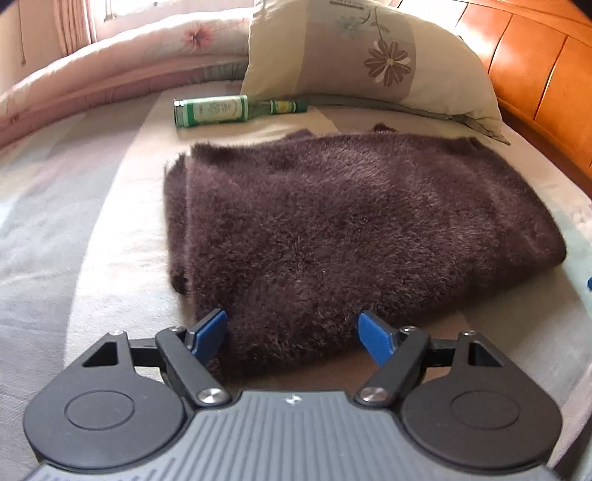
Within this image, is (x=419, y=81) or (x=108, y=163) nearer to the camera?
(x=108, y=163)

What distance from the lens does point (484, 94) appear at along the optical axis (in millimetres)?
488

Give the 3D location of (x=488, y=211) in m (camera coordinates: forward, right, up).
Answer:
(0.234, 0.205, 0.038)

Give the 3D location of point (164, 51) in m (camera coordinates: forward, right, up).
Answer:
(0.501, -0.322, 0.491)

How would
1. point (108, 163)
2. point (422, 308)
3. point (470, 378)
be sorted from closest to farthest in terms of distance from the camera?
1. point (470, 378)
2. point (422, 308)
3. point (108, 163)

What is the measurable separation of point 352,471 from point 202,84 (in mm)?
792

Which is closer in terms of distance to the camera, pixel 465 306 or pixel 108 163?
pixel 465 306

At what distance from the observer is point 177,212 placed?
0.22m

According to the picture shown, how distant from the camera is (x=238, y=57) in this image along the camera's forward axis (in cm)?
57.2

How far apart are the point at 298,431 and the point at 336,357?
114 mm

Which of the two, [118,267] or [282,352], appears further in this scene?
[118,267]

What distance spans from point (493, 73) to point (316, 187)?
105.8 cm

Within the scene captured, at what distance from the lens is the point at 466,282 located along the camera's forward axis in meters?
0.17

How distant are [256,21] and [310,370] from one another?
24.84 inches

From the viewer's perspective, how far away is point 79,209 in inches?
10.25

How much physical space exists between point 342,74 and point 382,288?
47.0cm

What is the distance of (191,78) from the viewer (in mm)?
590

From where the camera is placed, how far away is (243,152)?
236mm

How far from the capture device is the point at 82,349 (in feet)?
0.49

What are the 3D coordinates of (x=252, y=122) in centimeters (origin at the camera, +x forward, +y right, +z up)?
(43.4, -7.0, 21.5)

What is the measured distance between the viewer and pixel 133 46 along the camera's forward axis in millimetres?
468

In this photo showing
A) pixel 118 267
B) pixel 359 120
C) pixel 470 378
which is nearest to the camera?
pixel 470 378

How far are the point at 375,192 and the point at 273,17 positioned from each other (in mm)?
488
